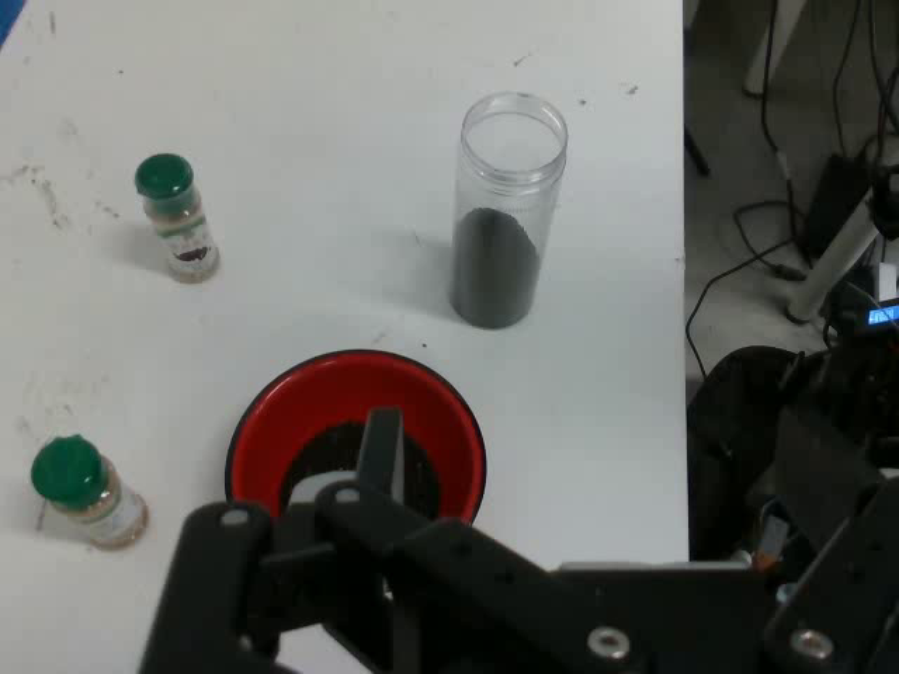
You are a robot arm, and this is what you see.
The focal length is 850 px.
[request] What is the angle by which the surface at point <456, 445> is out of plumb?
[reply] ~20 degrees
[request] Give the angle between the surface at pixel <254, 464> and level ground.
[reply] ~68 degrees
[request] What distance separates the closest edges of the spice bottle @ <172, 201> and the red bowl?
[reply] ~12.9 cm
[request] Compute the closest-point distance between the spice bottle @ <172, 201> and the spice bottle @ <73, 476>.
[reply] ~16.4 cm
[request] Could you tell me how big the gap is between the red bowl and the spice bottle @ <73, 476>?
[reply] ~5.5 cm
